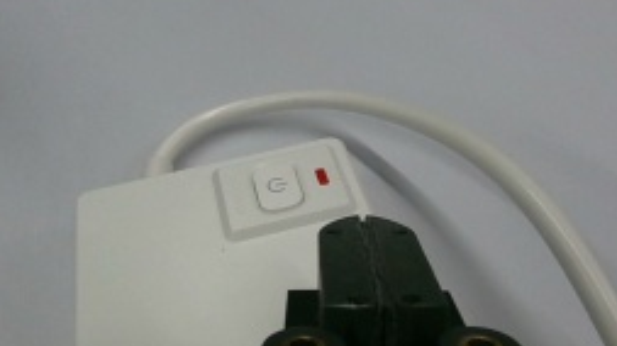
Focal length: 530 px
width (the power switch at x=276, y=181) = 1.3 centimetres
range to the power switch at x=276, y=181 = 15.6 centimetres
